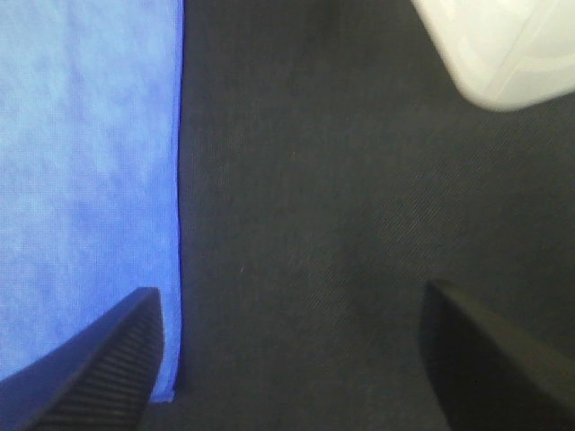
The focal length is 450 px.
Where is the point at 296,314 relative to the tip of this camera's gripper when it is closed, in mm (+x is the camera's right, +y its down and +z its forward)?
(6, 43, 172)

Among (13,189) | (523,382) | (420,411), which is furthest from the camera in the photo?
(13,189)

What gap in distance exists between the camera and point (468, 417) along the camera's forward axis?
0.10 m

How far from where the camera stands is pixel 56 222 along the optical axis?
336 mm

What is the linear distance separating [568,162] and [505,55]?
10.1cm

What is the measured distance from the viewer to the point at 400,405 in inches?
10.62

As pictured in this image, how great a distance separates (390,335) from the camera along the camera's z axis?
281 millimetres

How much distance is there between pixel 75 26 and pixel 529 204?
14.88 inches

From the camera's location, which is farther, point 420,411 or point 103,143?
point 103,143

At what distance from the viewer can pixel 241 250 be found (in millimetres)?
310

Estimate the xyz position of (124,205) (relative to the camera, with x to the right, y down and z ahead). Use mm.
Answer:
(-120, 4, 332)

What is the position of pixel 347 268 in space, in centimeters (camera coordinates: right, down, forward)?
(3.9, 4.5, 29.6)

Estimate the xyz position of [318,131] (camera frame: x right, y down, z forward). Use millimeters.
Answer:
(22, -50, 326)

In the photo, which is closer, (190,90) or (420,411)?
(420,411)

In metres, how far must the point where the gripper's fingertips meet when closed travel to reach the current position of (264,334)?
0.18

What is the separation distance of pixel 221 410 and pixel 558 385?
25.2 cm

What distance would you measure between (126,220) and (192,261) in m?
0.06

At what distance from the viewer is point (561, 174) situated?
0.29 metres

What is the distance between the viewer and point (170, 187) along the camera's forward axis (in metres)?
0.33

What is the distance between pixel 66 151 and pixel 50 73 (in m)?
0.07

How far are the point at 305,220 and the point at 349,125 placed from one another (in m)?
0.08

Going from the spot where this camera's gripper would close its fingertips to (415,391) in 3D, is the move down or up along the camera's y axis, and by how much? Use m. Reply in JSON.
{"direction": "down", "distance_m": 0.083}

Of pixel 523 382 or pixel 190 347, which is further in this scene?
pixel 190 347

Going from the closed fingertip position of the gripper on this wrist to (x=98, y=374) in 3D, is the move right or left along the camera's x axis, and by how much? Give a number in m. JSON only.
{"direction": "left", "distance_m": 0.035}

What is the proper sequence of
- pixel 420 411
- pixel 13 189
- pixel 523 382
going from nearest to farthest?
pixel 523 382
pixel 420 411
pixel 13 189

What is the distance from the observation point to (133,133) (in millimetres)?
348

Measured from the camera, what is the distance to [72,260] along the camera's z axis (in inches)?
12.83
